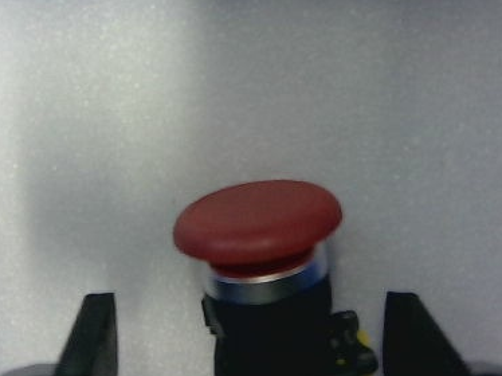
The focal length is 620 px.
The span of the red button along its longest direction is 38 mm.
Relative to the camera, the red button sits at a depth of 132 mm.
